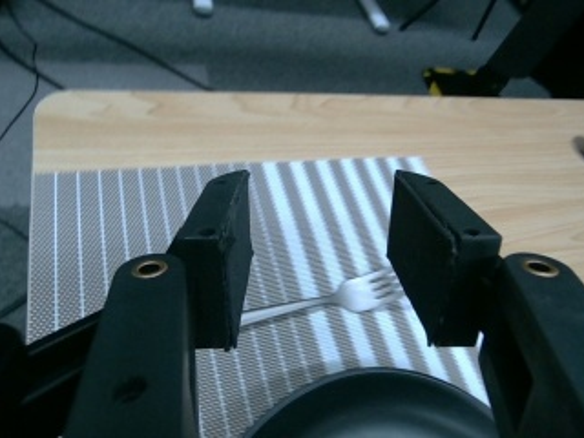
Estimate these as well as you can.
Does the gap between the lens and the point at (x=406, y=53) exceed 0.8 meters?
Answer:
Yes
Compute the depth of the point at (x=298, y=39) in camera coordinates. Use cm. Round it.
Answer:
Approximately 155 centimeters
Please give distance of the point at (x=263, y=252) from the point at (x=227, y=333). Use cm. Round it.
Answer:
Approximately 18 centimeters
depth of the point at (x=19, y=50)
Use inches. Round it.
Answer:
Approximately 46 inches
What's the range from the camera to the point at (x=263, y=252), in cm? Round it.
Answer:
Approximately 26 centimeters
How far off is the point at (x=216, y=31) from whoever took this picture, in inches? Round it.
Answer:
Approximately 57 inches
